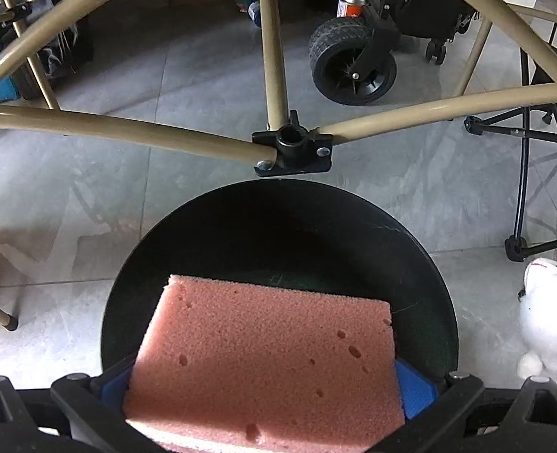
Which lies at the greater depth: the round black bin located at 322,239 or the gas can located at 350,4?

gas can

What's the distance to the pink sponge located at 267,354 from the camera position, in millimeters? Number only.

123

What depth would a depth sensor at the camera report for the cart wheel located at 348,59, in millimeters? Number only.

660

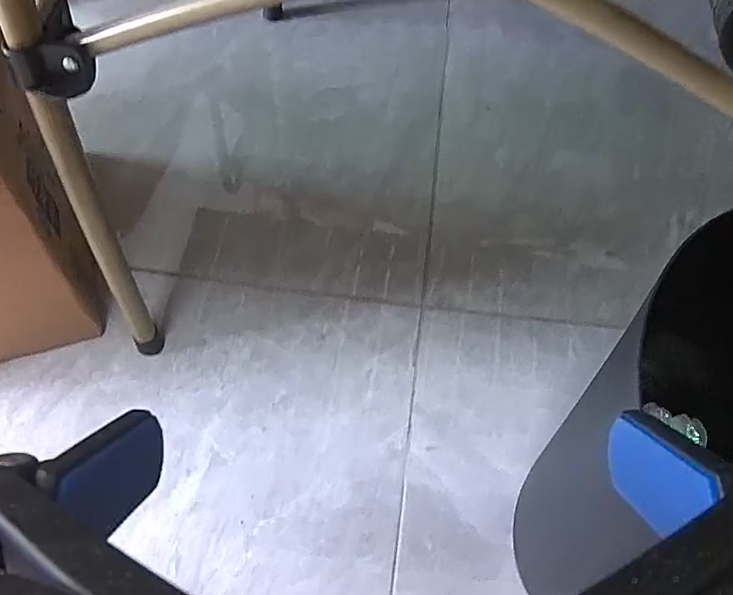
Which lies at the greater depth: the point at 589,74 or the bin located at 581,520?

point at 589,74

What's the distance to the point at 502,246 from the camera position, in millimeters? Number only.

614

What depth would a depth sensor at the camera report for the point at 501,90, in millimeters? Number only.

708

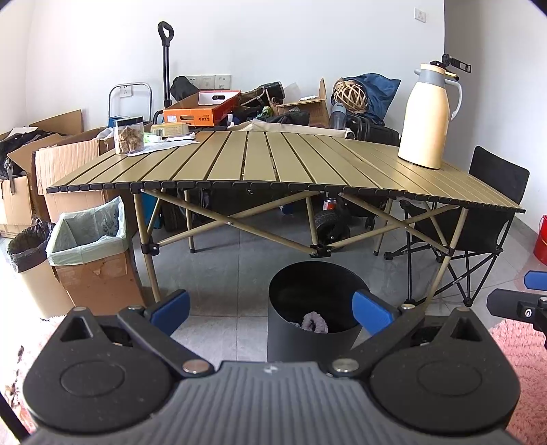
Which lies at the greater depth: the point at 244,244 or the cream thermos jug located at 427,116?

point at 244,244

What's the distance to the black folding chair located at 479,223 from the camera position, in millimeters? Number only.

712

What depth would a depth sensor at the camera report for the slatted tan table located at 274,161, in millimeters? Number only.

519

